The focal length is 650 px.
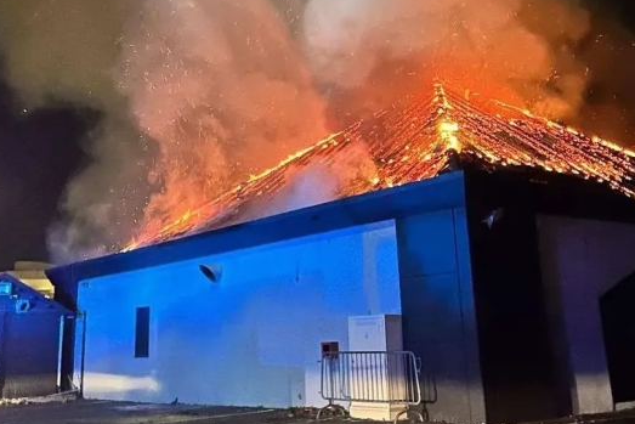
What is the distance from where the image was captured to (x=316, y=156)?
15714 mm

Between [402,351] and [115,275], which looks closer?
[402,351]

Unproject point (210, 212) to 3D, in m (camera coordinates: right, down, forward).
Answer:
(-2.66, 0.00, 16.20)

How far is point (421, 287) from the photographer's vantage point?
32.6 feet

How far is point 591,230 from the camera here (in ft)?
35.5

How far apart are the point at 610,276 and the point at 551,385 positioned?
245 centimetres

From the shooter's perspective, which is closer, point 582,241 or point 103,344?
point 582,241

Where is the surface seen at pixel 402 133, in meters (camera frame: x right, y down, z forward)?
(1.85, -1.72, 14.19)

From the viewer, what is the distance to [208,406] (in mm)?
12968

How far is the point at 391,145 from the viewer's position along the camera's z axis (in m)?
13.6

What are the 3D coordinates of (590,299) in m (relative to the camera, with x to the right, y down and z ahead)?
(4.41, 1.41, 10.59)

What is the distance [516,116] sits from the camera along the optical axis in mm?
16601

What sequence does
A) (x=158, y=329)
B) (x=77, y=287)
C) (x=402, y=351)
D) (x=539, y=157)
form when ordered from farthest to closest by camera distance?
(x=77, y=287) → (x=158, y=329) → (x=539, y=157) → (x=402, y=351)

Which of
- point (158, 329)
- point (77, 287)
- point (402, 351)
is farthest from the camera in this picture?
point (77, 287)

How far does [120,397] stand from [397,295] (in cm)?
869

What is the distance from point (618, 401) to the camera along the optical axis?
34.9 ft

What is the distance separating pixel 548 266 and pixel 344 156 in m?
5.30

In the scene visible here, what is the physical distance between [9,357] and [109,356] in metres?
2.67

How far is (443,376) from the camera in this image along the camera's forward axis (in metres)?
9.46

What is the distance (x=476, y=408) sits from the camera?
29.4ft

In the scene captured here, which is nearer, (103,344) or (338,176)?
(338,176)

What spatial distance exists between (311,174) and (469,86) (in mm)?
5874

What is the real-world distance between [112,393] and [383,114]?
9.77 meters
